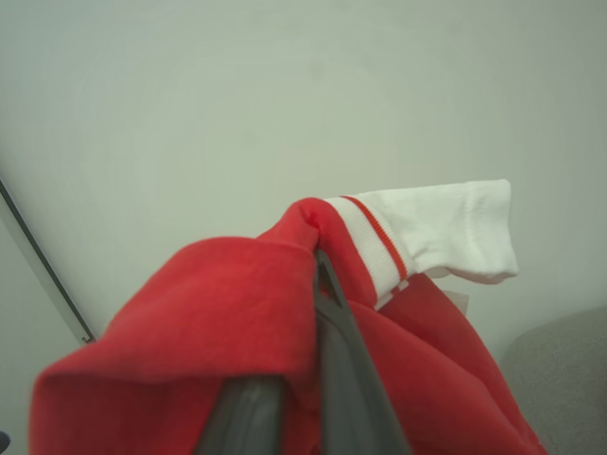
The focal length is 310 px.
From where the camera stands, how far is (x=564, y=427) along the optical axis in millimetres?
284

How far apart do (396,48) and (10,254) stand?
81.6cm

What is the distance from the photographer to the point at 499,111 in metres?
0.418

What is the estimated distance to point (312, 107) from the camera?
0.499 m

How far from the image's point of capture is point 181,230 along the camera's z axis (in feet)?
2.161

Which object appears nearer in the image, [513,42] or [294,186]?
[513,42]

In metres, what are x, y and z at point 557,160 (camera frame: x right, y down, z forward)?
(0.347, -0.092, 0.412)

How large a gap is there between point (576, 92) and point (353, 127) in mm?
291

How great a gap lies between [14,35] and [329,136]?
60.2cm

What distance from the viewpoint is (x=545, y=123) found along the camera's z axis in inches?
15.90

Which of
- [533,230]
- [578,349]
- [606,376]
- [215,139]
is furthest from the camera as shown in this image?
[215,139]

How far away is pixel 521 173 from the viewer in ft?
1.413

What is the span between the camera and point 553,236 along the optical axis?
44.0 cm

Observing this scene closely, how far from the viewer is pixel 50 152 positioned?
65.6cm

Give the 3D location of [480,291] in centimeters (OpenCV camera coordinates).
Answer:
(29.6, 10.6, 50.0)

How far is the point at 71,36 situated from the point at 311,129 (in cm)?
48.3

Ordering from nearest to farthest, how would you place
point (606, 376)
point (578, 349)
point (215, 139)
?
point (606, 376), point (578, 349), point (215, 139)

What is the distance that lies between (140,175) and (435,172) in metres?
0.556

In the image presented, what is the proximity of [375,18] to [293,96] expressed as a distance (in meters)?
0.154

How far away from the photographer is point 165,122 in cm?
58.9

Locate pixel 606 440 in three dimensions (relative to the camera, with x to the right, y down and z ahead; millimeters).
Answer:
(275, 192, 243)

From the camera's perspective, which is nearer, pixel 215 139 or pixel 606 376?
pixel 606 376
